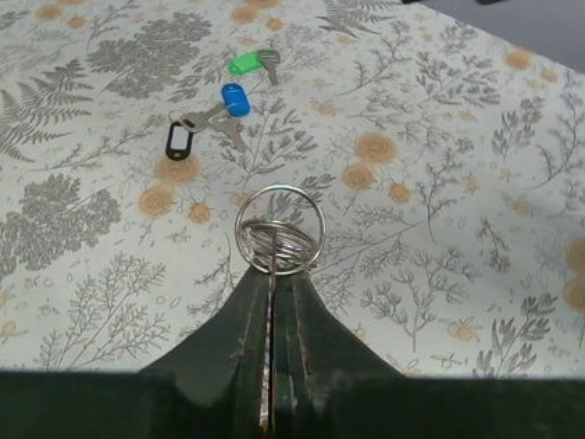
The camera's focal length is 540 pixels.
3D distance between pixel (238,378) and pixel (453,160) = 46.4 cm
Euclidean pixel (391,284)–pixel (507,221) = 12.6 cm
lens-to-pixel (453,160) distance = 50.3 cm
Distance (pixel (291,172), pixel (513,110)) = 24.7 cm
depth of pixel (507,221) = 46.5 cm
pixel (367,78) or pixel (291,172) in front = Pixel (291,172)
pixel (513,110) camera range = 55.1 cm
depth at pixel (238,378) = 7.4 cm
